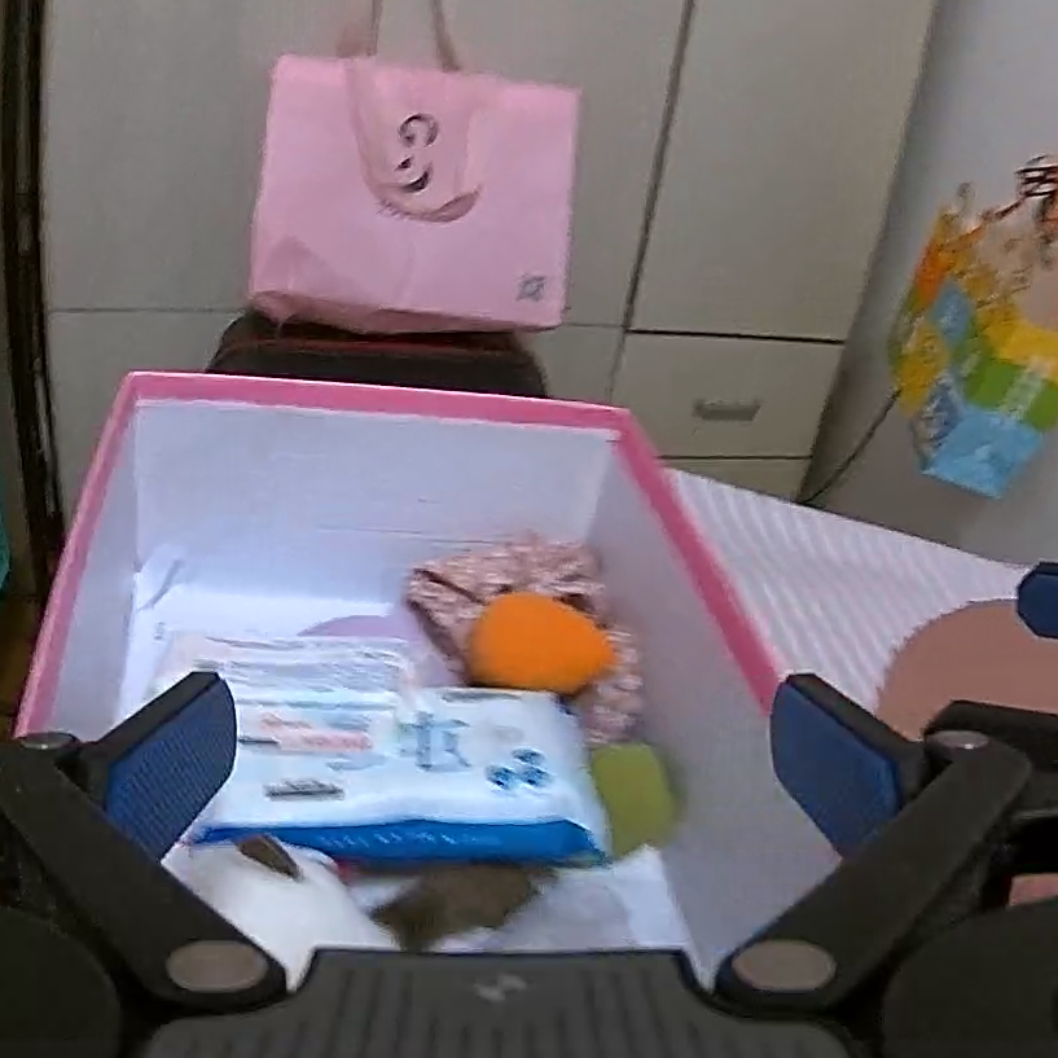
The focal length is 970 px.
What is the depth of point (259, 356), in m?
0.932
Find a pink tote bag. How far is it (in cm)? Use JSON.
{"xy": [415, 197], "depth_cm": 92.1}
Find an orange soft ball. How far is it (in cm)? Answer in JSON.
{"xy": [530, 641], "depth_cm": 33.5}
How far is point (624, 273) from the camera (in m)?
1.150
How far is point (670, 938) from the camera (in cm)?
29.2
